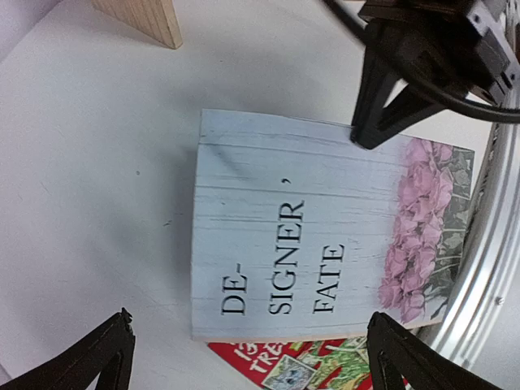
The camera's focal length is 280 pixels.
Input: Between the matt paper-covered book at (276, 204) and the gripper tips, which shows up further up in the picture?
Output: The matt paper-covered book at (276, 204)
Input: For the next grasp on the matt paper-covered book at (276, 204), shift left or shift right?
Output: Right
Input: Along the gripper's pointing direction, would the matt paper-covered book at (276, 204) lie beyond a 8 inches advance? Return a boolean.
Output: False
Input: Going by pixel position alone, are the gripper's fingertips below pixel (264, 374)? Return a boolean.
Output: False
